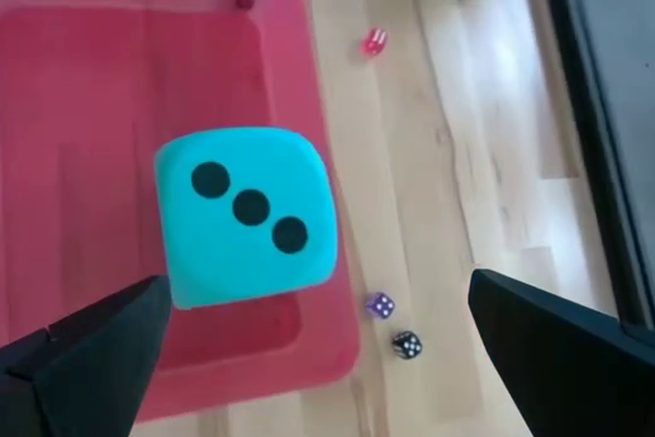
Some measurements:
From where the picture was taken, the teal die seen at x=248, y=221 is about 18cm away.
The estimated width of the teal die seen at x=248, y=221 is 8cm.
